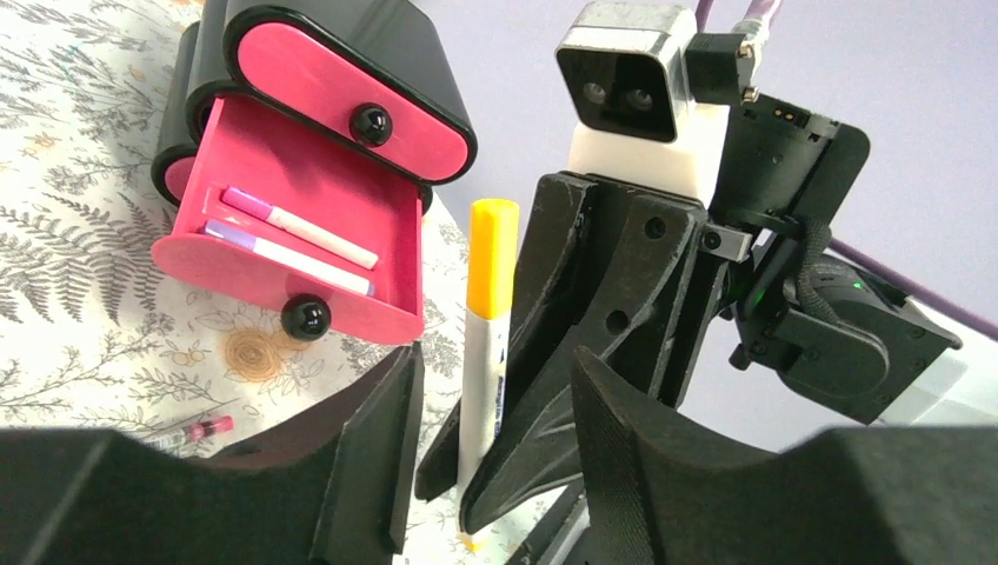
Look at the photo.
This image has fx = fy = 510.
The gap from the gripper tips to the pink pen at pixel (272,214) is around 0.263 metres.
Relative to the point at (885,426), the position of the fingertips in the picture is higher.
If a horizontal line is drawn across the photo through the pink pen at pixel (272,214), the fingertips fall below it.
